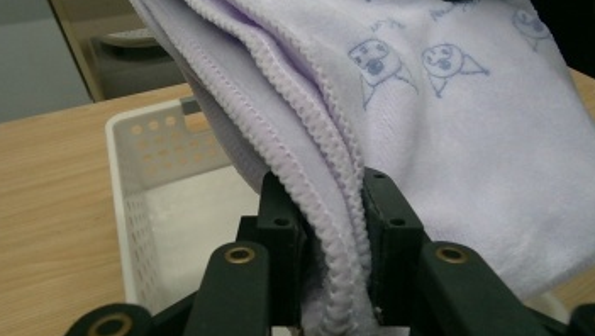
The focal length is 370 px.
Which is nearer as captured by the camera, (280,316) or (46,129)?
(280,316)

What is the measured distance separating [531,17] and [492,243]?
0.124 m

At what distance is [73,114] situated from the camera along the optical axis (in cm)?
45.7

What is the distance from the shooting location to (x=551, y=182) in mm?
133

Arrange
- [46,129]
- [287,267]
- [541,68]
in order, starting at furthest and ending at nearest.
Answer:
[46,129], [541,68], [287,267]

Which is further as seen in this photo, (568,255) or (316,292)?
(568,255)

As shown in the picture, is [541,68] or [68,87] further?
[68,87]

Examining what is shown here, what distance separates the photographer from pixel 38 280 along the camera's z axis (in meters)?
0.286

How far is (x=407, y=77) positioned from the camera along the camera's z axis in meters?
0.135

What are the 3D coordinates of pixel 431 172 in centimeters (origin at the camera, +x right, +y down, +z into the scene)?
(4.6, 0.2, 12.7)

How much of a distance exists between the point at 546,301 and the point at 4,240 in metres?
0.452

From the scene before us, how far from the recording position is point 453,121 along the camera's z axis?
144 millimetres

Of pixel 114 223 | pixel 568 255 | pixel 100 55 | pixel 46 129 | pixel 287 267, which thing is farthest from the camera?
pixel 100 55

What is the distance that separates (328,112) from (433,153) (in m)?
0.056

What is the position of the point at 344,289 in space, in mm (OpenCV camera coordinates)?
(10, 26, 78)

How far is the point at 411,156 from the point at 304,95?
50mm

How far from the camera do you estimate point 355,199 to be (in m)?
0.089

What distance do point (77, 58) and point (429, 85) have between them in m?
1.419

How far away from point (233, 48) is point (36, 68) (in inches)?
56.02

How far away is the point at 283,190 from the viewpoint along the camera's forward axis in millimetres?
89

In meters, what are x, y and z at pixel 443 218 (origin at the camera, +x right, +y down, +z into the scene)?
(0.046, 0.016, 0.118)

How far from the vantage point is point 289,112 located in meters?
0.092

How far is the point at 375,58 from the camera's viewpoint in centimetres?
13.6
